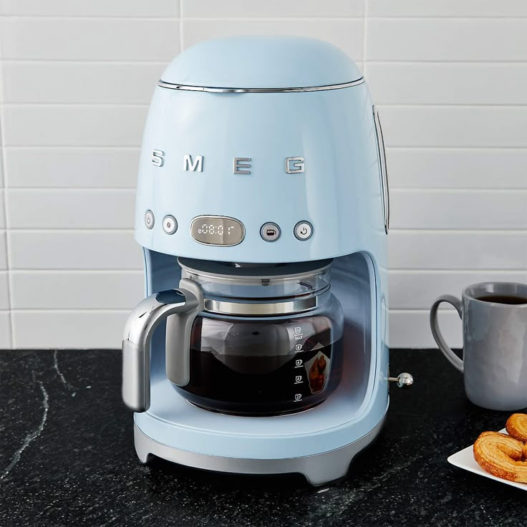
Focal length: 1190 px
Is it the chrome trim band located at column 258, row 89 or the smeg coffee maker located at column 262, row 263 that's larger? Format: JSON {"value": "smeg coffee maker"}
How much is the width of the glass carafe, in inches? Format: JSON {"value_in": 6.3}
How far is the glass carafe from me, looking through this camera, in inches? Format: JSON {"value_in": 39.2}
